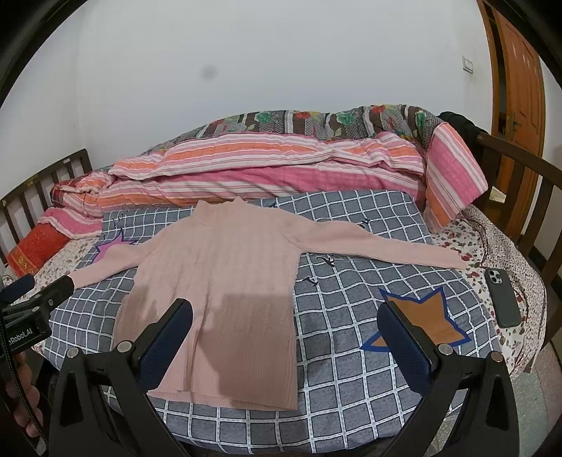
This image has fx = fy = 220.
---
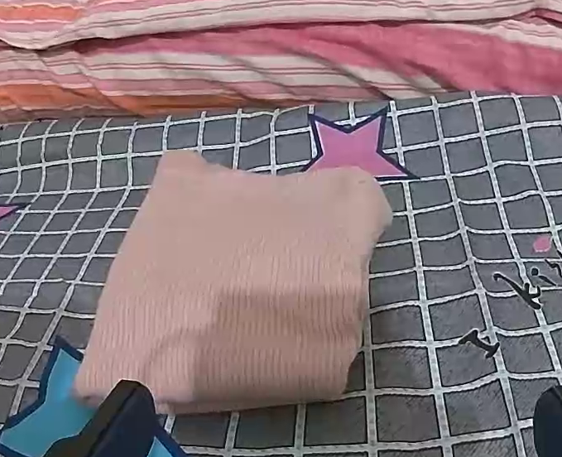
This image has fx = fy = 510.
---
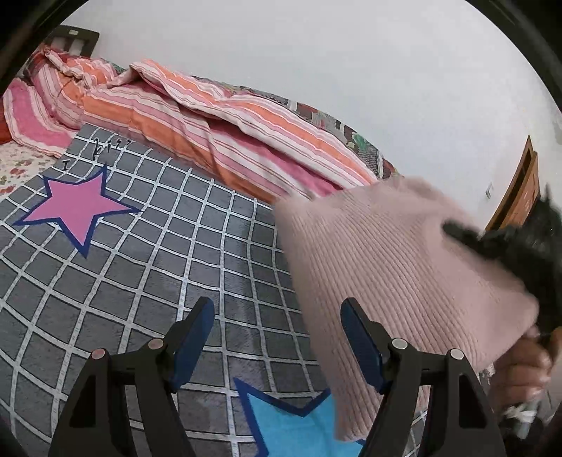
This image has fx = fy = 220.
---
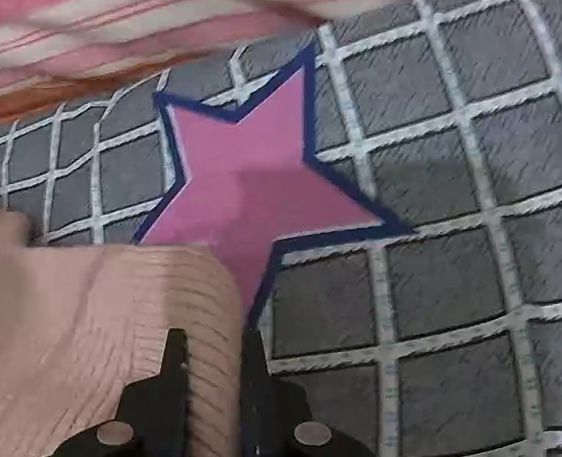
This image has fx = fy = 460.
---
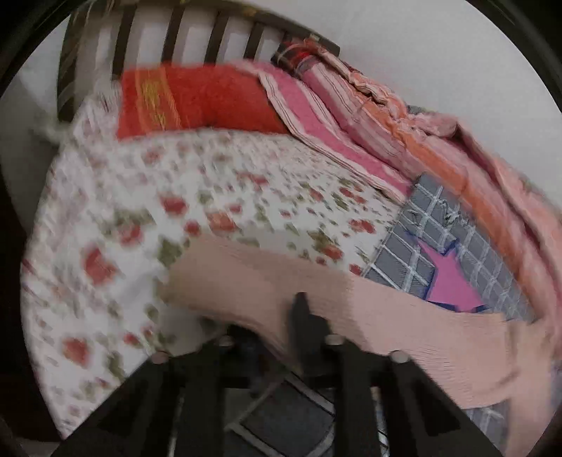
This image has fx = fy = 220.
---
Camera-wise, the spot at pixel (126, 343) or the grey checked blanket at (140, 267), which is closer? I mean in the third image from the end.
That's the spot at pixel (126, 343).
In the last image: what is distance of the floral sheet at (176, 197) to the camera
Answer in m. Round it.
About 0.15 metres.
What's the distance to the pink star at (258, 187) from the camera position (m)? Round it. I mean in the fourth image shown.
Roughly 0.18 metres from the viewpoint.
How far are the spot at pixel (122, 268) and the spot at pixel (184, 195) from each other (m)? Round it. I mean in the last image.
It's about 0.08 metres.
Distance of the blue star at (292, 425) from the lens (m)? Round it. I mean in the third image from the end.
Close to 0.13 metres.
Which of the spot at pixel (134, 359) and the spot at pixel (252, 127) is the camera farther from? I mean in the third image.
I'd go with the spot at pixel (252, 127).
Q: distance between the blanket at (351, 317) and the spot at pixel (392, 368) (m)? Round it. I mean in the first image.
Around 0.10 metres.
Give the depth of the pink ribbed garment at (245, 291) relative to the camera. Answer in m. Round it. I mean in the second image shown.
0.32 metres, roughly.
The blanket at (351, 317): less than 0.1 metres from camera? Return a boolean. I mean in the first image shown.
False
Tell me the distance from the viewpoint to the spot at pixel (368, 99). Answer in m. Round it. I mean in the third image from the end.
The depth is 0.51 metres.
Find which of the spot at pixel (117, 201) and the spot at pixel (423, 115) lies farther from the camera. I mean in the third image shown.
The spot at pixel (423, 115) is the farther one.
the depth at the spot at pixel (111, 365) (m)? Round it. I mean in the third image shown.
Depth: 0.05 metres.
